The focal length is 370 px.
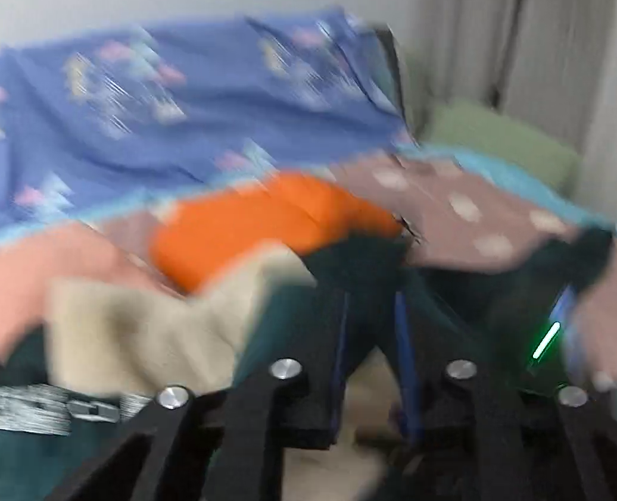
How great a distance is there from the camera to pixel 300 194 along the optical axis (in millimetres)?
508

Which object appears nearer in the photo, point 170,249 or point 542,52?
point 170,249

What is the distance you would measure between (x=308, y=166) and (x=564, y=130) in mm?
827

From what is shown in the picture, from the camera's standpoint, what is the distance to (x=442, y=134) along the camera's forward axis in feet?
3.775

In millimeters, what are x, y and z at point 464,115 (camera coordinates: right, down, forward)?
(531, -461, 1118)

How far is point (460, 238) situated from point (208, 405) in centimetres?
66.2

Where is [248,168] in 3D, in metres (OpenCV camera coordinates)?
(-0.168, -0.220, 0.973)

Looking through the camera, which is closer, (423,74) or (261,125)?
(261,125)

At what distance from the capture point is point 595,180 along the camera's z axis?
866 millimetres

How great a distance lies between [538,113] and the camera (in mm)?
986

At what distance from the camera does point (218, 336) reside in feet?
0.903

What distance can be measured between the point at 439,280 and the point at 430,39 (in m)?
1.314

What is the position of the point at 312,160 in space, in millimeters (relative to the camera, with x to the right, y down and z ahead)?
(10, -255, 1029)

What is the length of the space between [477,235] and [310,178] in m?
0.358

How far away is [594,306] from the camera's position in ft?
1.278

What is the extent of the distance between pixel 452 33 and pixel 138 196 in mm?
1271

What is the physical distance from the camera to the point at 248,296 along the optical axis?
0.288 meters

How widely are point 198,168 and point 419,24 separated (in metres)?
1.146

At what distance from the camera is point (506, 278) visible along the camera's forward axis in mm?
453

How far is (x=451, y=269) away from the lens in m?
0.445

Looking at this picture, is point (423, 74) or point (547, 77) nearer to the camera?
point (547, 77)

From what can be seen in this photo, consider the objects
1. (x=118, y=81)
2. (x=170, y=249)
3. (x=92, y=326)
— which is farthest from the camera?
(x=118, y=81)

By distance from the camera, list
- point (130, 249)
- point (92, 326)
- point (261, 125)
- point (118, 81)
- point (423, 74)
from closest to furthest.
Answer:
point (92, 326)
point (130, 249)
point (118, 81)
point (261, 125)
point (423, 74)
